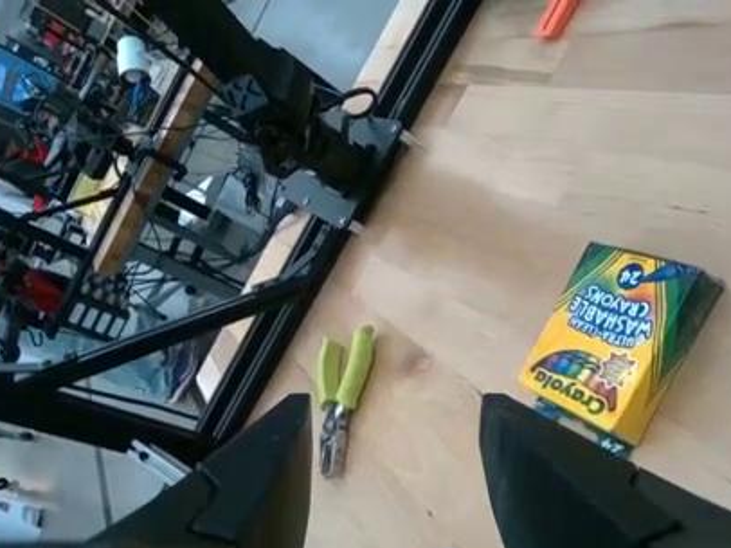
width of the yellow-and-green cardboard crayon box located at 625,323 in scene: 76 millimeters
